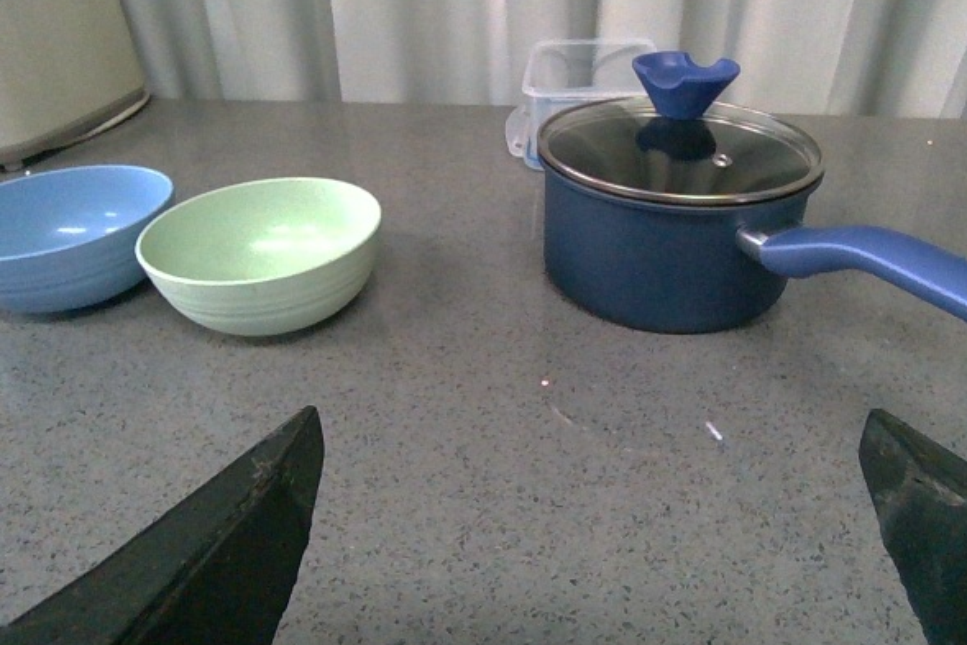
(1) Does the blue handle at 680,86 lie on the left-hand or right-hand side of the gripper?
Solution: Right for the blue handle at 680,86.
(2) what is distance of the blue handle at 680,86 to the camera
In cm, please.
Solution: Looks like 36.3 cm.
